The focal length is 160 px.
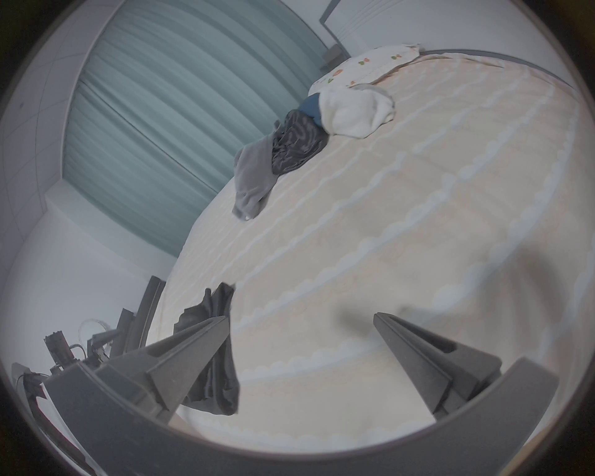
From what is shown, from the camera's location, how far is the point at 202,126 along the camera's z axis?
1.12m

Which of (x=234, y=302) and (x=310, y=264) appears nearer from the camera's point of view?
(x=310, y=264)

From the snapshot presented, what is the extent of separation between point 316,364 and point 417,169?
0.744ft

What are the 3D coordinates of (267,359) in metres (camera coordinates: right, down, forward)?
(-0.033, 0.137, 0.154)

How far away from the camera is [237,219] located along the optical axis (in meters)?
0.47

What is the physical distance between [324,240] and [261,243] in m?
0.14

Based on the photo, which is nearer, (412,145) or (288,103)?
(412,145)

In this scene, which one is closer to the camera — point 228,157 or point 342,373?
point 342,373

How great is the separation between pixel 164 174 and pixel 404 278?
6.772 feet

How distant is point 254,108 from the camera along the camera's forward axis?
43.03 inches

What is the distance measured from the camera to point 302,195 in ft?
0.94

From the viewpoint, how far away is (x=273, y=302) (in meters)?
0.20

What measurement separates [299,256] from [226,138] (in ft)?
4.98

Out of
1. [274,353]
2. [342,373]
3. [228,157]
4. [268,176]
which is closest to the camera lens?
[342,373]

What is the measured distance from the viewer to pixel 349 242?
0.17 meters

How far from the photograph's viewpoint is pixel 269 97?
104.8cm

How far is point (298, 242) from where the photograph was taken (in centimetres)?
22.5

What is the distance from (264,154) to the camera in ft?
1.29

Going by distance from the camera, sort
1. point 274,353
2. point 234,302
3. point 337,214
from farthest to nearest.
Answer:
point 234,302 > point 337,214 > point 274,353

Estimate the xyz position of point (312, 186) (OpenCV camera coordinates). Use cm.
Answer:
(2.7, -9.3, 28.0)

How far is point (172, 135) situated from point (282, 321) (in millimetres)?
1814

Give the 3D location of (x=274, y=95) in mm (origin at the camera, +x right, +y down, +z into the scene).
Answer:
(-186, -1164, 1039)

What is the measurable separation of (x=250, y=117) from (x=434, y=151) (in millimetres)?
1470
